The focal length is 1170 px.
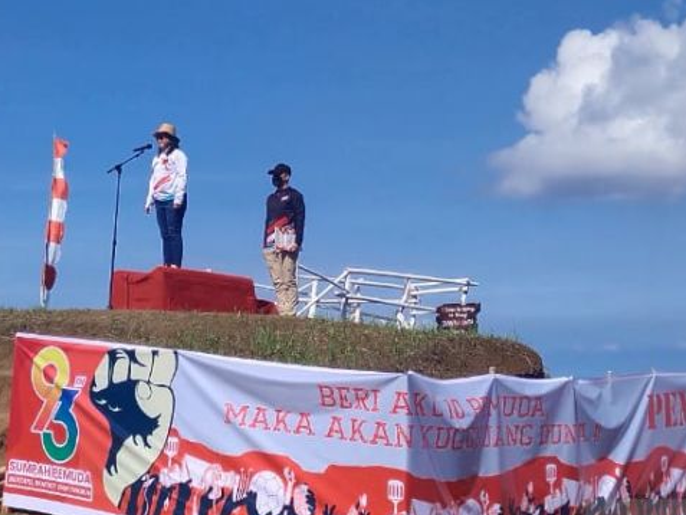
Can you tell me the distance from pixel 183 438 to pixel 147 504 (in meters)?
0.72

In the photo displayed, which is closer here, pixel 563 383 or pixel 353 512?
pixel 353 512

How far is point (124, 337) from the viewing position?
568 inches

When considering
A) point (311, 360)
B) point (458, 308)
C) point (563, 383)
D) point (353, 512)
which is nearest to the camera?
point (353, 512)

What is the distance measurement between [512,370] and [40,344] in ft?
22.4

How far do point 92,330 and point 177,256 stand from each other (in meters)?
2.55

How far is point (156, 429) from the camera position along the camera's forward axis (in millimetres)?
10642

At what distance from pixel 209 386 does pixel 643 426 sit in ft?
15.8

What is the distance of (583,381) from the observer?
11.5m

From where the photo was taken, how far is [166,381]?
10.6 metres

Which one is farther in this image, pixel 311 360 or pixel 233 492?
pixel 311 360

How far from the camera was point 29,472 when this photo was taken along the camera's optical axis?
37.2 feet

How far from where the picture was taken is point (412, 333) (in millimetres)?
15576

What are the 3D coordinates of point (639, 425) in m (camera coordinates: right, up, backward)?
(3.09, -1.74, -12.30)

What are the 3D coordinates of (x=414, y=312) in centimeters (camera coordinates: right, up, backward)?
(121, -93, -1970)

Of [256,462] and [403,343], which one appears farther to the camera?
[403,343]

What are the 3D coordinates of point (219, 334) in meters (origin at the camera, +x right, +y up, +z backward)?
(-1.51, -0.94, -14.35)

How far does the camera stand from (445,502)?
9.55m

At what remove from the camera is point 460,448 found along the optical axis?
976 cm

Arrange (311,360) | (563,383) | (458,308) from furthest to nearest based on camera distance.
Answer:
1. (458,308)
2. (311,360)
3. (563,383)

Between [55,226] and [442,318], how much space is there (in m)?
6.41

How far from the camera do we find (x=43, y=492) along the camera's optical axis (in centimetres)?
1124

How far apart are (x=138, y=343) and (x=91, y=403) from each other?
10.1ft
